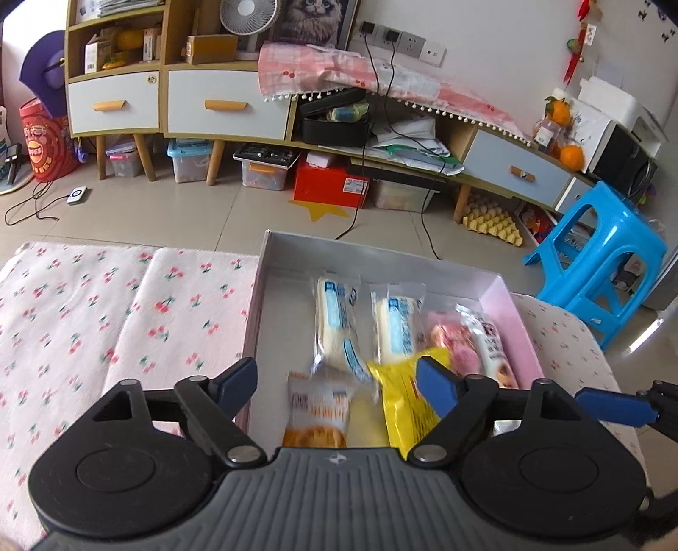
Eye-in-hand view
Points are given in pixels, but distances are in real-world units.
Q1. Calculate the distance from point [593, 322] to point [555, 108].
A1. roughly 0.759 meters

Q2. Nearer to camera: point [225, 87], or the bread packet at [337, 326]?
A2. The bread packet at [337, 326], I think.

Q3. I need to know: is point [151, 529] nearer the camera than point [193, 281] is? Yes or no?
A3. Yes

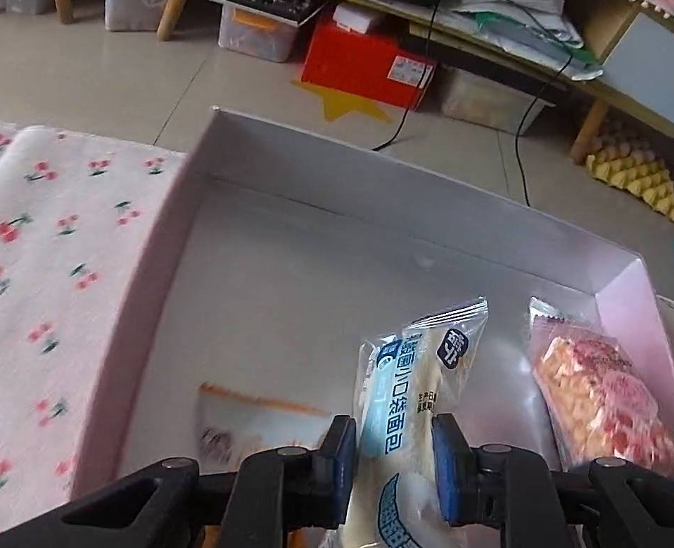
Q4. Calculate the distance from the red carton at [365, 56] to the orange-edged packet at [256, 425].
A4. roughly 0.811 meters

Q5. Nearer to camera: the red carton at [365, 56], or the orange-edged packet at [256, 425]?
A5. The orange-edged packet, I think.

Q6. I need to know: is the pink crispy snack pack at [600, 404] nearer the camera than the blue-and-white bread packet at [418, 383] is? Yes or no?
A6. No

